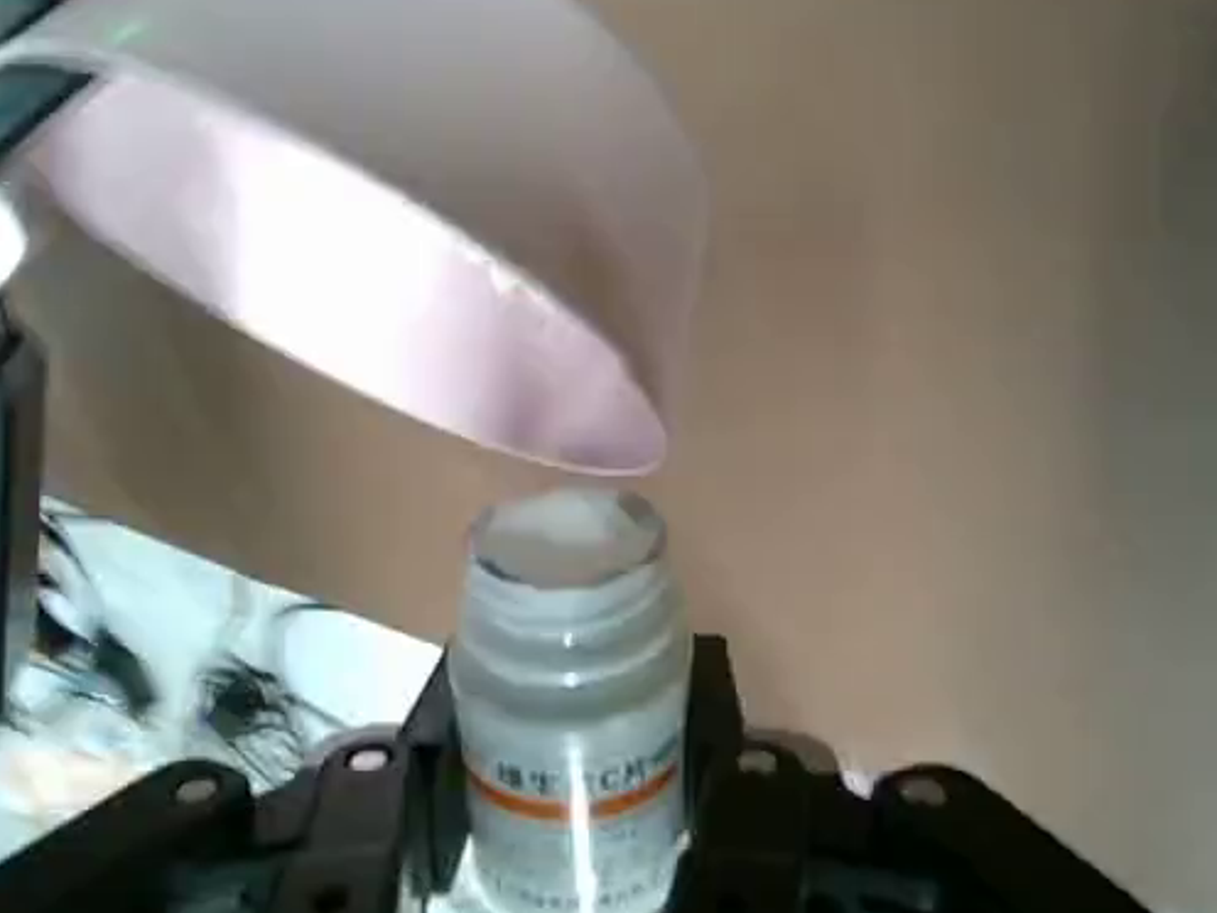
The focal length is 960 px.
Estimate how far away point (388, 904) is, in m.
0.082
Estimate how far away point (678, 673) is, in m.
0.127
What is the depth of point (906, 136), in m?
0.312
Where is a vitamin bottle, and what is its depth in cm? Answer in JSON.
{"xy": [568, 715], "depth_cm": 11.8}
